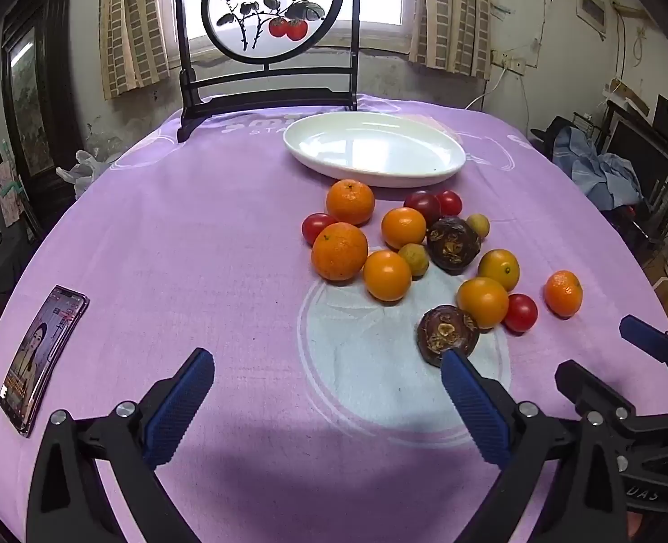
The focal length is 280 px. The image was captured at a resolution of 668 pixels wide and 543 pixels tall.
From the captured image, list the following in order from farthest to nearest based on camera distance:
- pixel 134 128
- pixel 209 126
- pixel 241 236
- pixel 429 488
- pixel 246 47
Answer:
pixel 134 128
pixel 209 126
pixel 246 47
pixel 241 236
pixel 429 488

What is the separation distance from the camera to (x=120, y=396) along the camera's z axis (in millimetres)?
138

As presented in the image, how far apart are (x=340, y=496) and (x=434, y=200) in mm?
247

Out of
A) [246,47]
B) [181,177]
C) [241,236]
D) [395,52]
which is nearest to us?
[241,236]

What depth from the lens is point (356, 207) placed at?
0.243m

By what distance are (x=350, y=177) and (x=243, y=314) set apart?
17.9cm

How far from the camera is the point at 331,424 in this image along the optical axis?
142 mm

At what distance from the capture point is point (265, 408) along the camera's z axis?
0.482ft

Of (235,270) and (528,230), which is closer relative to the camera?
(235,270)

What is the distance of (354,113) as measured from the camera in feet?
1.418

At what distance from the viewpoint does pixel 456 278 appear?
22.1 cm

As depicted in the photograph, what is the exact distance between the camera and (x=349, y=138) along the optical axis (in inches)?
15.90

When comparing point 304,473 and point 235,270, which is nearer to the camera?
point 304,473

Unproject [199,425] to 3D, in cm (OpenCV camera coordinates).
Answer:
(-8.2, 9.3, 13.5)

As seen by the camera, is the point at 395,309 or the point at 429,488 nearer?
the point at 429,488

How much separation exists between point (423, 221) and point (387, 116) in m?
0.311

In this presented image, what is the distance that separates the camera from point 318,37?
357 millimetres

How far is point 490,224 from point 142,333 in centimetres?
33.4

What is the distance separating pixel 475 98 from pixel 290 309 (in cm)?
129.1

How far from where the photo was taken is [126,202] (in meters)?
0.290

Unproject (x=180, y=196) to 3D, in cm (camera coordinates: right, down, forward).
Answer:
(-18.7, -9.2, 29.5)

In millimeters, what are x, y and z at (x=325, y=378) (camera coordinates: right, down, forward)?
(-5, 66, 162)

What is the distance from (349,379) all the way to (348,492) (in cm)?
7.1
